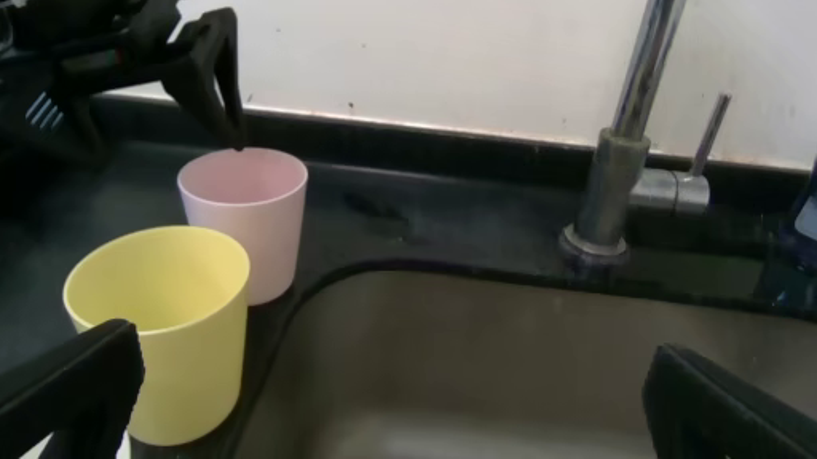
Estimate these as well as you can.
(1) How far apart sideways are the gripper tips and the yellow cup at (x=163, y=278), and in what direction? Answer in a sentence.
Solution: The left-right offset of the yellow cup at (x=163, y=278) with respect to the end effector is 12.6 centimetres to the left.
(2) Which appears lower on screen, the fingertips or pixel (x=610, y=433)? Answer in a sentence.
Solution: In the picture, pixel (x=610, y=433) appears lower than the fingertips.
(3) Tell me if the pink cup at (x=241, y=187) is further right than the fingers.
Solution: No.
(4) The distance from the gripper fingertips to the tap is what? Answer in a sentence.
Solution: Measured from the fingertips, the tap is 34.7 centimetres away.
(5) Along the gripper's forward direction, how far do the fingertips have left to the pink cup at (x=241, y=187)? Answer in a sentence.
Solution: Measured along the approach axis, the fingertips are short of the pink cup at (x=241, y=187) by 20.7 centimetres.
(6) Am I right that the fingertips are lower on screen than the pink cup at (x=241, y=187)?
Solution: Yes.
